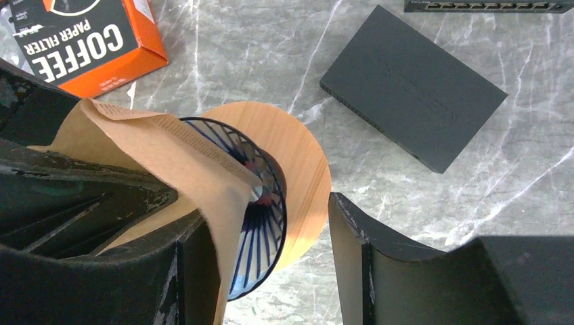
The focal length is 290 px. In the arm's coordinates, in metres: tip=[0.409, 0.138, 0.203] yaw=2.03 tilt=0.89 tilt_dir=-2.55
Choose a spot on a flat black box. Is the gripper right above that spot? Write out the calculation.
Flat black box: at (413, 88)
Going straight down, the gripper lands at: (296, 189)
Error right in the image ≈ 0.102 m
Error up in the image ≈ 0.093 m
Image right, in the arm's axes = (cos(yaw), sin(yaw)) = (cos(2.03), sin(2.03)) = (-0.443, 0.896)
Image up, in the arm's axes = (-sin(yaw), cos(yaw)) = (-0.896, -0.443)
Move = error right × image right + error up × image up = 0.102 × (-0.443, 0.896) + 0.093 × (-0.896, -0.443) = (-0.129, 0.050) m
Goal = tip + move = (0.409, 0.138) + (-0.129, 0.050) = (0.280, 0.188) m
Distance to move = √((-0.129)² + 0.050²) = 0.138 m
Lined up (within 0.02 m)? 0.138 ≥ 0.02, so no
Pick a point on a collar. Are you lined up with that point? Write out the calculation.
Collar: at (304, 162)
Going straight down, the gripper lands at: (296, 189)
Error right in the image ≈ 0.005 m
Error up in the image ≈ 0.017 m
Image right, in the arm's axes = (cos(yaw), sin(yaw)) = (cos(2.03), sin(2.03)) = (-0.443, 0.896)
Image up, in the arm's axes = (-sin(yaw), cos(yaw)) = (-0.896, -0.443)
Move = error right × image right + error up × image up = 0.005 × (-0.443, 0.896) + 0.017 × (-0.896, -0.443) = (-0.017, -0.003) m
Goal = tip + move = (0.409, 0.138) + (-0.017, -0.003) = (0.392, 0.135) m
Distance to move = √((-0.017)² + (-0.003)²) = 0.017 m
Lined up (within 0.02 m)? 0.017 < 0.02, so yes
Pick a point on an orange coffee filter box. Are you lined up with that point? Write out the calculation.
Orange coffee filter box: at (88, 40)
Going straight down, the gripper lands at: (296, 189)
Error right in the image ≈ -0.242 m
Error up in the image ≈ 0.151 m
Image right, in the arm's axes = (cos(yaw), sin(yaw)) = (cos(2.03), sin(2.03)) = (-0.443, 0.896)
Image up, in the arm's axes = (-sin(yaw), cos(yaw)) = (-0.896, -0.443)
Move = error right × image right + error up × image up = -0.242 × (-0.443, 0.896) + 0.151 × (-0.896, -0.443) = (-0.028, -0.284) m
Goal = tip + move = (0.409, 0.138) + (-0.028, -0.284) = (0.381, -0.146) m
Distance to move = √((-0.028)² + (-0.284)²) = 0.285 m
Lined up (within 0.02 m)? 0.285 ≥ 0.02, so no
